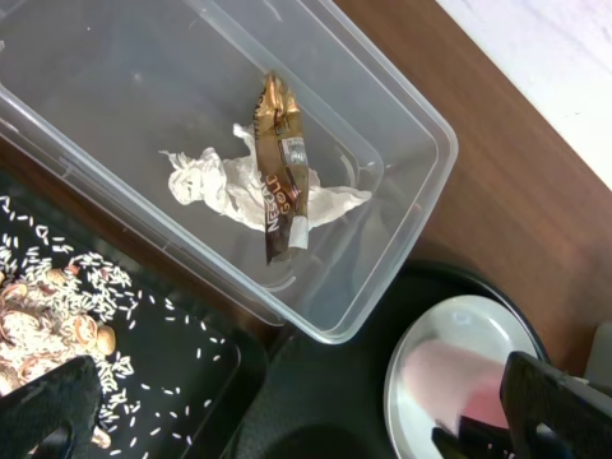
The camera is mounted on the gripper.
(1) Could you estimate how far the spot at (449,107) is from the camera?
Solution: about 456 millimetres
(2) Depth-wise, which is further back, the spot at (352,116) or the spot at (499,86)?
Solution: the spot at (499,86)
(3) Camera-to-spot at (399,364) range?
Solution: about 364 millimetres
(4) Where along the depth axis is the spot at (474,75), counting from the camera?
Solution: about 479 millimetres
